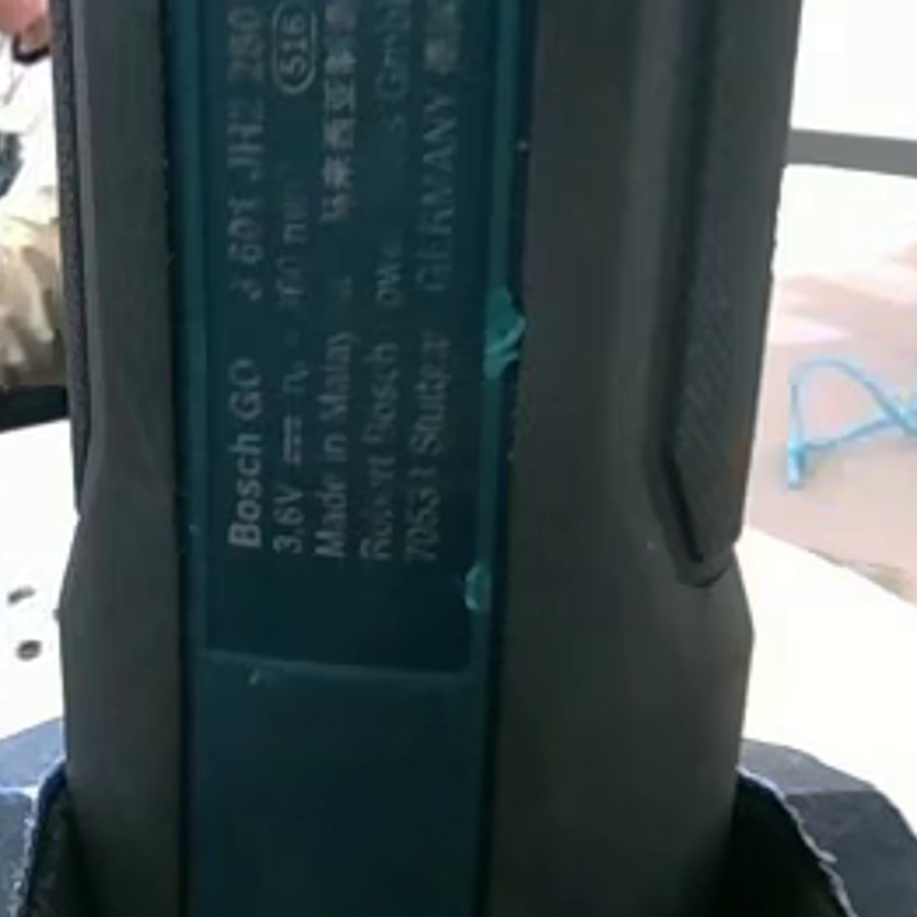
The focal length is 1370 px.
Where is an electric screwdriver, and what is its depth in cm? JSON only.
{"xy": [428, 47], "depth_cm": 5.7}
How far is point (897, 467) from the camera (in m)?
0.526
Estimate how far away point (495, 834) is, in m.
0.065
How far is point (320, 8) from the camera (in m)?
0.057
